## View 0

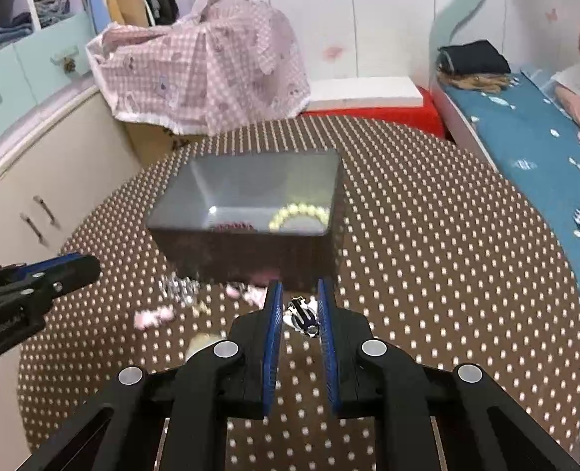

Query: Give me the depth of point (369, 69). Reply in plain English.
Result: Approximately 140.6 cm.
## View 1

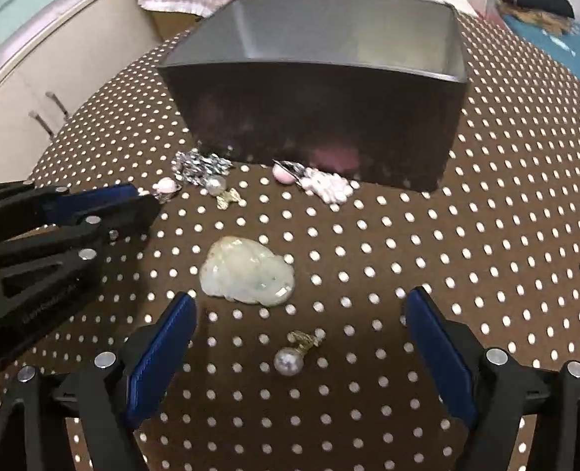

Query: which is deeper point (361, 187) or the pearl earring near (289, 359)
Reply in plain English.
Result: Point (361, 187) is more distant.
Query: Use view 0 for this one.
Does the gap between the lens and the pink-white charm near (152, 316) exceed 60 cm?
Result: no
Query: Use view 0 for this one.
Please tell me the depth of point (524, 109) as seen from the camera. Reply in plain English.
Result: 93.7 cm from the camera.
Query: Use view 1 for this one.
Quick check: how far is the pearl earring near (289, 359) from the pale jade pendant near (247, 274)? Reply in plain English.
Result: Straight line: 4.1 cm.
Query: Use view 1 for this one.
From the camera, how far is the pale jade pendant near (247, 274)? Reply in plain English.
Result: Its depth is about 13.3 cm.
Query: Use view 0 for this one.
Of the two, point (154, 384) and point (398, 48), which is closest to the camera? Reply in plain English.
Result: Point (154, 384) is nearer the lens.
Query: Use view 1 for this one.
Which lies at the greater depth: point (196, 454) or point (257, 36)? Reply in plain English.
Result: Looks like point (257, 36).
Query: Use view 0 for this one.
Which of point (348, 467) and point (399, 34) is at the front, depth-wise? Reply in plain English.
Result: Point (348, 467), it seems.
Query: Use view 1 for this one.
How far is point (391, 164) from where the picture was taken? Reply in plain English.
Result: 13.9 cm or so.
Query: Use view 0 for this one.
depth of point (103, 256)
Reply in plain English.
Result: Around 31.2 cm.
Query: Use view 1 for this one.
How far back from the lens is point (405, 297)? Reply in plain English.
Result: I'd estimate 12.6 cm.
